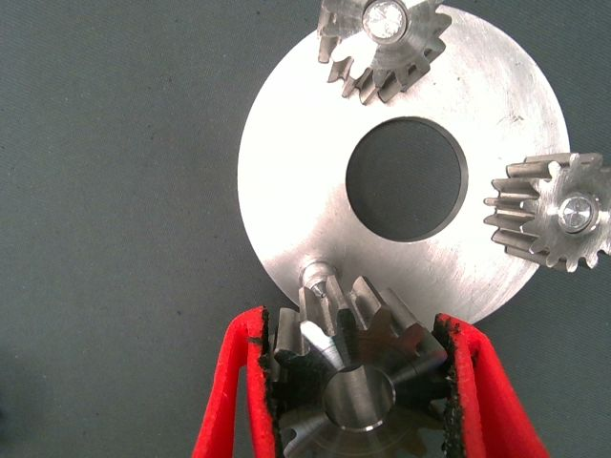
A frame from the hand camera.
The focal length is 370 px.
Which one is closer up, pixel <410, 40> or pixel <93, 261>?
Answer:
Pixel <410, 40>.
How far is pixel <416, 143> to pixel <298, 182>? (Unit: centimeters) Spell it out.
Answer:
Five centimetres.
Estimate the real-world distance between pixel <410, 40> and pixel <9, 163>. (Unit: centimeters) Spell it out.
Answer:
Seventeen centimetres.
